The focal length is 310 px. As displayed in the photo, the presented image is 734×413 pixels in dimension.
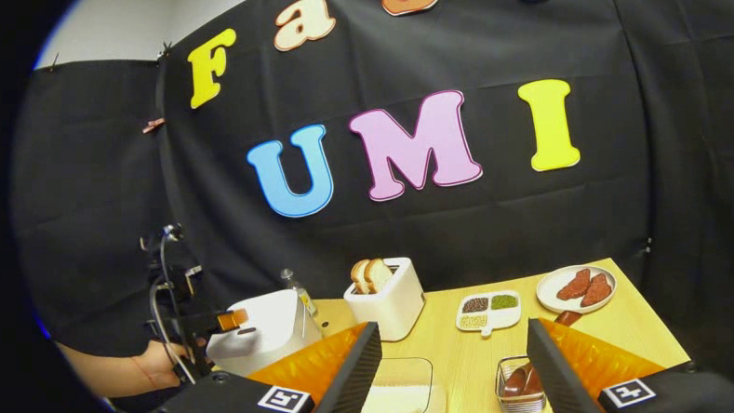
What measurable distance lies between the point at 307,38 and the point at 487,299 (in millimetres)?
1071

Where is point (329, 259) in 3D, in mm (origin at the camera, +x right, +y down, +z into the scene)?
(-138, 213, 1048)

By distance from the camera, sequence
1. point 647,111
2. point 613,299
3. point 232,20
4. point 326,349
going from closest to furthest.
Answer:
point 326,349
point 613,299
point 647,111
point 232,20

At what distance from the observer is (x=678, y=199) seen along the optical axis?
52.0 cm

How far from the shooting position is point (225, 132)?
3.396 ft

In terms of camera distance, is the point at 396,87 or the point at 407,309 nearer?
the point at 407,309

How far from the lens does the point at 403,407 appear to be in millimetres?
429

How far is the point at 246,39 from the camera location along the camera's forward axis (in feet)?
3.033

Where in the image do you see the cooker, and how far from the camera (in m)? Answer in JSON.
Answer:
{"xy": [267, 326], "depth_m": 0.621}

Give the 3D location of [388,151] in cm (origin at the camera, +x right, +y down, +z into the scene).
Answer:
(6.0, -18.6, 87.8)

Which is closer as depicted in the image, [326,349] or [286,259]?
[326,349]

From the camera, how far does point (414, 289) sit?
29.84 inches

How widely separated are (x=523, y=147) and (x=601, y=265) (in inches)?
17.70

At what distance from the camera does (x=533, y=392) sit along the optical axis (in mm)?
299

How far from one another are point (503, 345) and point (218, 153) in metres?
1.168

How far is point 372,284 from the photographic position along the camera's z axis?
67.8 centimetres

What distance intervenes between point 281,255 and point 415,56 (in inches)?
35.52

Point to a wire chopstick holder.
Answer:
[518,389]

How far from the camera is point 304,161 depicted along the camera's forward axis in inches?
38.22
